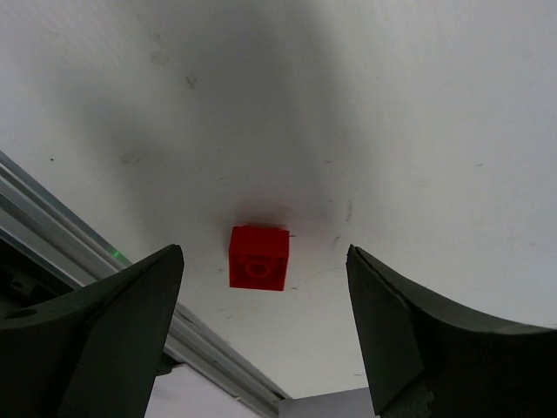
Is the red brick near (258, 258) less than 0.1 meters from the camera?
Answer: No.
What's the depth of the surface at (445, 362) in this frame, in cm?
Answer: 6.2
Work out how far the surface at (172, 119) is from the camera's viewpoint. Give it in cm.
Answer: 15.3
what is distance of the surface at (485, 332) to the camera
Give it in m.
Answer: 0.053
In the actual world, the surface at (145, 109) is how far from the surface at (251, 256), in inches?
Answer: 3.5
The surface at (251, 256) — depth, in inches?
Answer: 7.3
